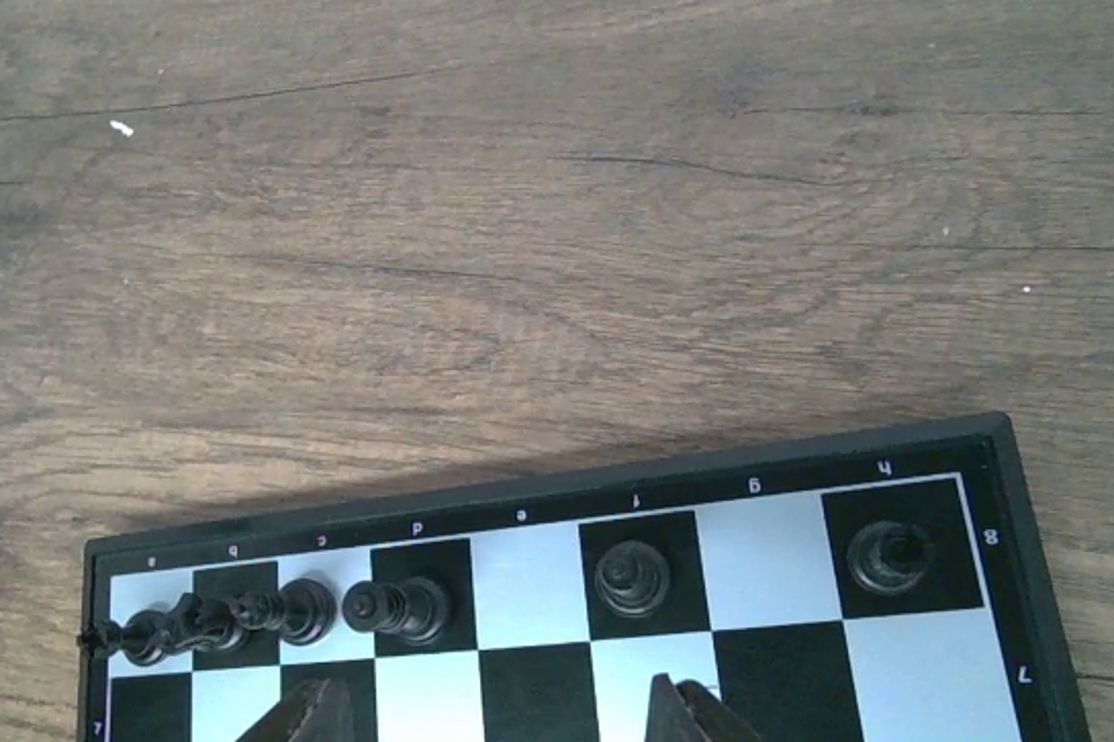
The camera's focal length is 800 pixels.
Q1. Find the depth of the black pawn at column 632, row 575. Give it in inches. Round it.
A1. 8in

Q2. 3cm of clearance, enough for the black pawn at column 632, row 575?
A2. yes

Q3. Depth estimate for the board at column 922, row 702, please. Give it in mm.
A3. 186mm

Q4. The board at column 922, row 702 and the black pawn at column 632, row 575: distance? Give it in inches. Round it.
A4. 3in

